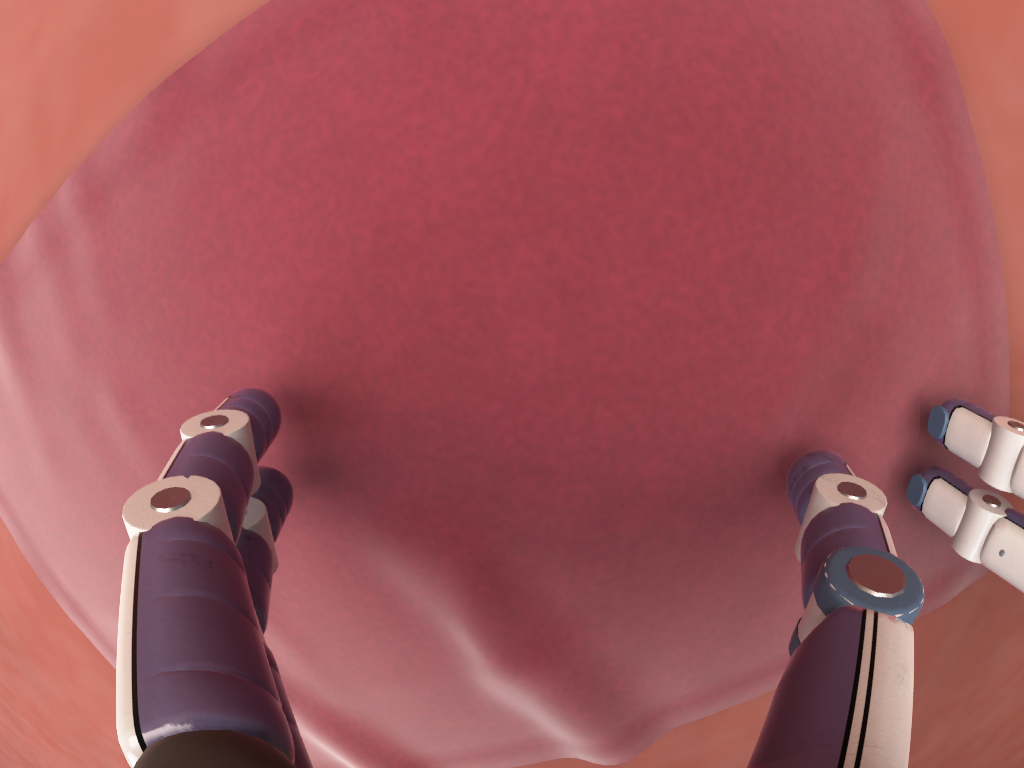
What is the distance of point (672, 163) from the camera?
4.63 inches

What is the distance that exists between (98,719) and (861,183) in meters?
0.526

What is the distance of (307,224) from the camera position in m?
0.127

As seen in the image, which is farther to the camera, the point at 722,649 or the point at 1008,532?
the point at 722,649

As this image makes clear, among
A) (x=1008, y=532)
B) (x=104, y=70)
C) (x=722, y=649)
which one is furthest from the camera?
(x=722, y=649)

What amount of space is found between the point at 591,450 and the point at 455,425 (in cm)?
3.8

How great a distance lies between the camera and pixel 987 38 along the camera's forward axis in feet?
0.309

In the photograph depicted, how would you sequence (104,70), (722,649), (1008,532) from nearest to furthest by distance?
(1008,532), (104,70), (722,649)

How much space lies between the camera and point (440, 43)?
4.31 inches

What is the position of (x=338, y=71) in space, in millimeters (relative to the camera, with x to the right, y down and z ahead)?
(-45, -81, 113)

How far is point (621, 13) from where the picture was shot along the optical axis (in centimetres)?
10.4

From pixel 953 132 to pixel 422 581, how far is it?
22.2 cm

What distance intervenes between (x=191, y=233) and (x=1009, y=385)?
0.286 metres

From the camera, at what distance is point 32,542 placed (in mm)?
178

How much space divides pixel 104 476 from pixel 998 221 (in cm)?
34.1

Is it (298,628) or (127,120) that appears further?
(298,628)

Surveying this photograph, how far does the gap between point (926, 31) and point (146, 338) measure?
0.858 ft

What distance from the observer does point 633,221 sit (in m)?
0.123

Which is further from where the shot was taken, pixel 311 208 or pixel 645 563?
pixel 645 563

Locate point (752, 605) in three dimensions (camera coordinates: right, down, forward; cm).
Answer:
(8.6, 7.9, 16.1)

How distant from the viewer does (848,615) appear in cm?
6.1

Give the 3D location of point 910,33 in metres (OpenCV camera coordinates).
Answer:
(0.117, -0.103, 0.096)

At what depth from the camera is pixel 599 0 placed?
10.4 cm
